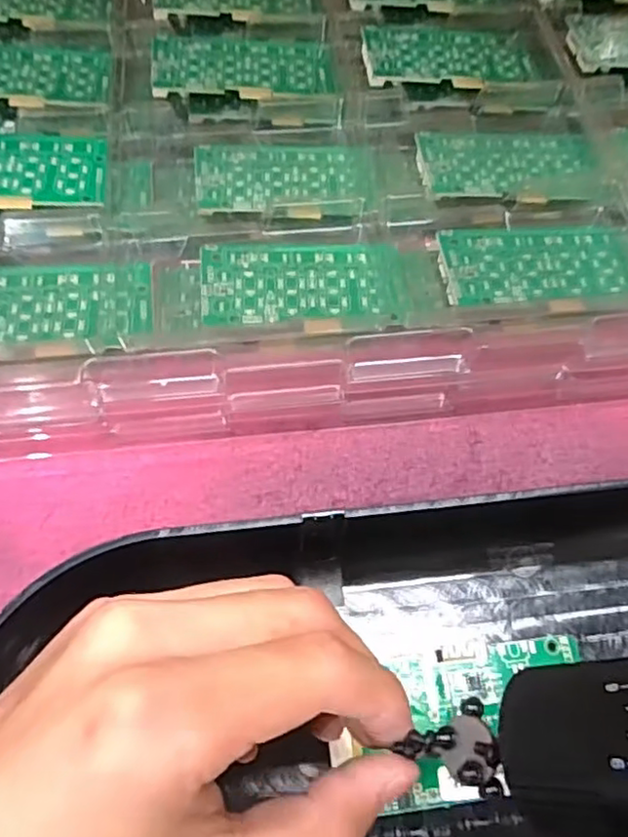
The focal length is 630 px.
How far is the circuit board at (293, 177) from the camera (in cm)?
32.3
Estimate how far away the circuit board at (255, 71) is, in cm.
34.1
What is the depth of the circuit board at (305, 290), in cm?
29.1
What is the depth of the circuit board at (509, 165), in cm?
33.0
